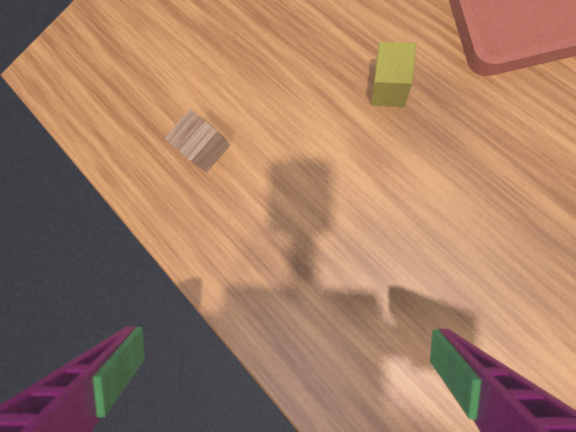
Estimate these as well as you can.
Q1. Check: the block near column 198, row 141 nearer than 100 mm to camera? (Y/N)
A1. N

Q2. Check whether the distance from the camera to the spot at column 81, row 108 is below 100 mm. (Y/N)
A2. N

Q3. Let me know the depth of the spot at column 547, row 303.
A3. Depth: 186 mm.

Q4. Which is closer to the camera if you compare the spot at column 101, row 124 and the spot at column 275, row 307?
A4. The spot at column 275, row 307 sits closer.

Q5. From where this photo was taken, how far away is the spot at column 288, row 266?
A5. 213 mm, roughly.

